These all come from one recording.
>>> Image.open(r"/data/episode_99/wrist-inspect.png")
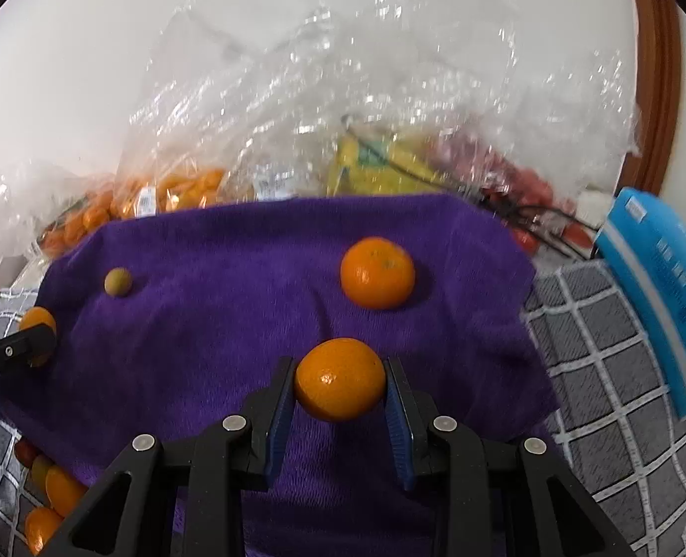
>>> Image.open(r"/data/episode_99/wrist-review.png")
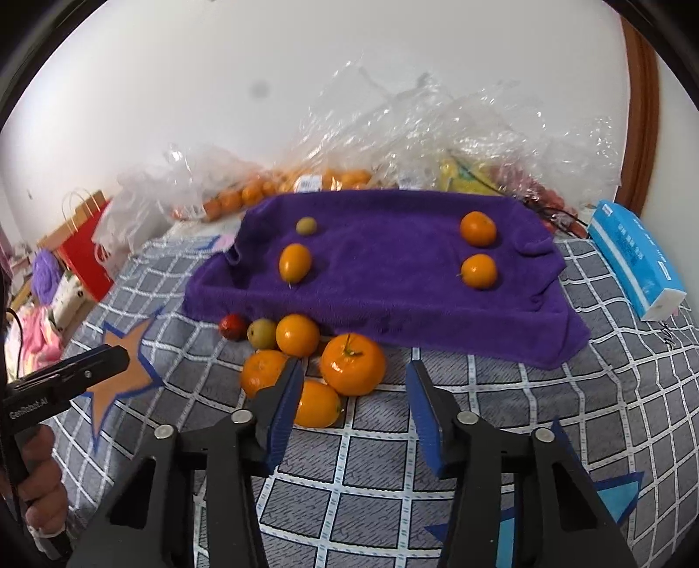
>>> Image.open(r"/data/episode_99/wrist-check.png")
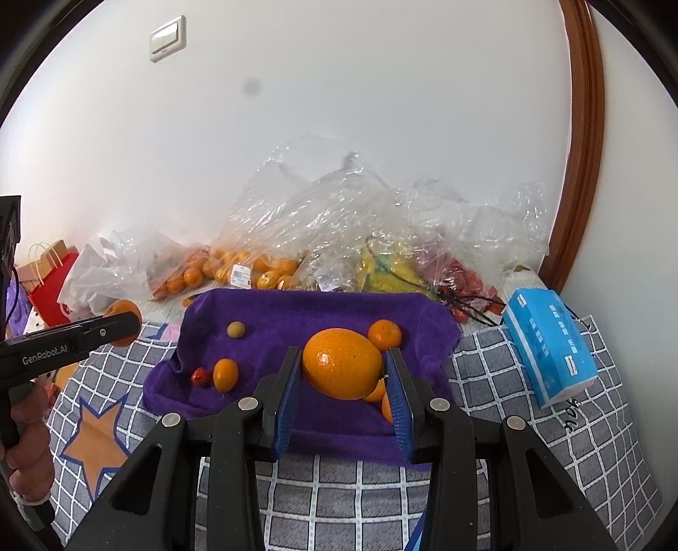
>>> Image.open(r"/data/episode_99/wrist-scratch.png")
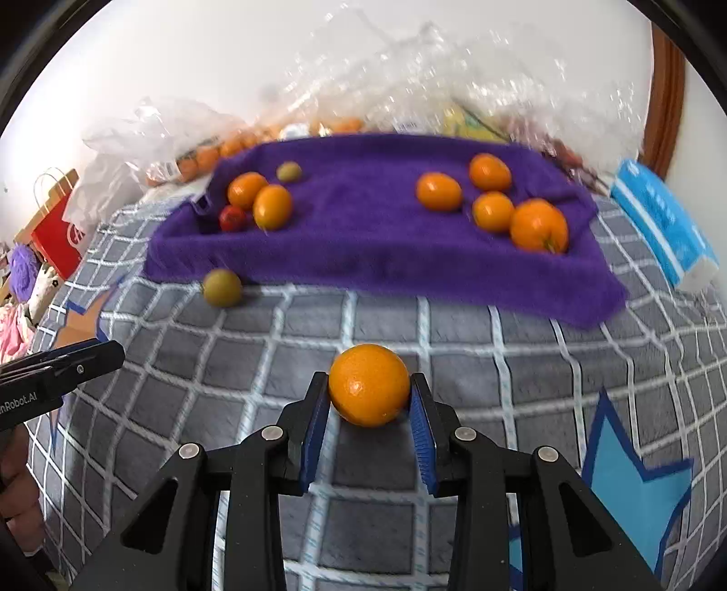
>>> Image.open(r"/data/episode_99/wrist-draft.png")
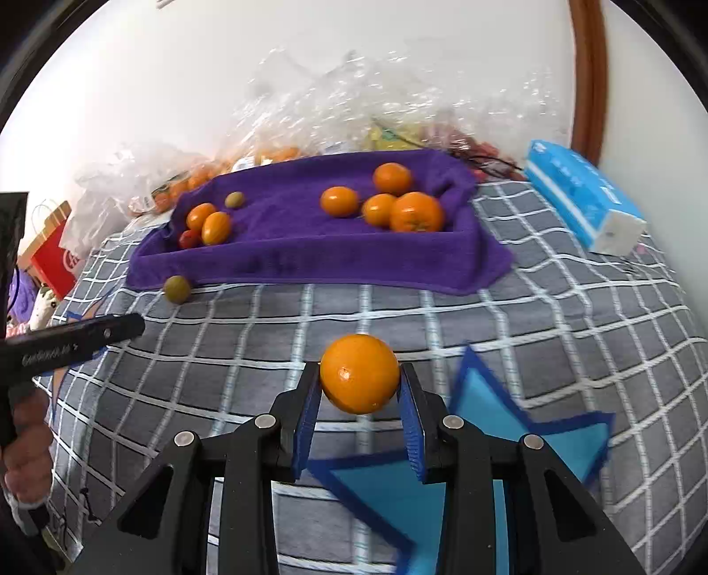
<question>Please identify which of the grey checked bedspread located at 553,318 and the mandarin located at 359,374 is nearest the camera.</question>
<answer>the mandarin</answer>
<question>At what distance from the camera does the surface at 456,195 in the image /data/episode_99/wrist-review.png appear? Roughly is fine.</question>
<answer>approximately 31 cm</answer>
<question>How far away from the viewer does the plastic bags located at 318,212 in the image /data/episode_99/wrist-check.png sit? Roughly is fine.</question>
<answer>approximately 41 cm</answer>
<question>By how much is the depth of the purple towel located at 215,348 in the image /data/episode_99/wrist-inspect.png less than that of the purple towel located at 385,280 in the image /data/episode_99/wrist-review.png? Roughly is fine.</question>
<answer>9 cm</answer>
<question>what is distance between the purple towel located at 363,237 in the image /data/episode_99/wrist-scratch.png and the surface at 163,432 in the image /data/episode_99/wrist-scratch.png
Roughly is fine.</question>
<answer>approximately 16 cm</answer>
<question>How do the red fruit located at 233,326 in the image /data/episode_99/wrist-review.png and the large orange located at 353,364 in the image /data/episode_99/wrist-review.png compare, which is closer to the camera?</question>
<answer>the large orange</answer>
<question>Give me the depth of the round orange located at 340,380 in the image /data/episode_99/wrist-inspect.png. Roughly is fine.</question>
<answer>approximately 10 cm</answer>
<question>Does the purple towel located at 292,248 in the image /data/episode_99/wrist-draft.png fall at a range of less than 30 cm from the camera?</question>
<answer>yes</answer>
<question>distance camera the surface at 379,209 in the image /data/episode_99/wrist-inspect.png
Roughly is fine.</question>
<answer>approximately 20 cm</answer>
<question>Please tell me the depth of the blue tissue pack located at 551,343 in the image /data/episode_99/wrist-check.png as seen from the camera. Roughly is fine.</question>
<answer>approximately 23 cm</answer>
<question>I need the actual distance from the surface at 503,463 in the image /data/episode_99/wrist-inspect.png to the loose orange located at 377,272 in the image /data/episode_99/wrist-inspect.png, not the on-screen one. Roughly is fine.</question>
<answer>approximately 11 cm</answer>
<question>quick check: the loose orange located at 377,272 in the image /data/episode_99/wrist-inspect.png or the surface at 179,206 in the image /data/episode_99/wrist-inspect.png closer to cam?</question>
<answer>the loose orange located at 377,272 in the image /data/episode_99/wrist-inspect.png</answer>
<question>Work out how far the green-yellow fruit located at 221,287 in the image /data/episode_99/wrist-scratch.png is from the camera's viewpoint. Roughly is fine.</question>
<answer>approximately 16 cm</answer>
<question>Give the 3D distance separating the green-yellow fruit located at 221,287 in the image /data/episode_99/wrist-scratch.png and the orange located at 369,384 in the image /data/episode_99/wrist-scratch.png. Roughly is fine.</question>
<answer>approximately 12 cm</answer>
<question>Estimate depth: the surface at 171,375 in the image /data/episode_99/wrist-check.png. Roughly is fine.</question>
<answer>approximately 27 cm</answer>
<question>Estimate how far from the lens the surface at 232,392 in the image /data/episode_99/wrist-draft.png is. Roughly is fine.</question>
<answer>approximately 15 cm</answer>
